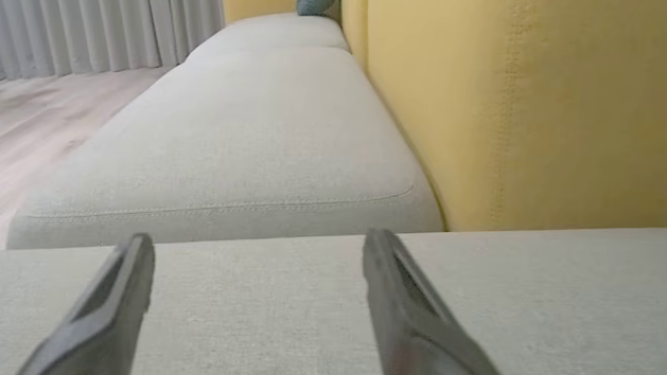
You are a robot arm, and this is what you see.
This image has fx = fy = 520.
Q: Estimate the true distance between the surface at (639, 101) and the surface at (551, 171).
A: 9.6 cm
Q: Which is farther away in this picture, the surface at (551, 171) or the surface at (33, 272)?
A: The surface at (551, 171)
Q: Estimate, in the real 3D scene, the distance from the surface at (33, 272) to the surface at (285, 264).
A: 21.4 cm
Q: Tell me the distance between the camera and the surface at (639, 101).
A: 52.6 cm
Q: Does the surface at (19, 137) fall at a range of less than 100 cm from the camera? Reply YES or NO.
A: NO
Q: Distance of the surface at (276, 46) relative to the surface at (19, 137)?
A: 136.6 cm
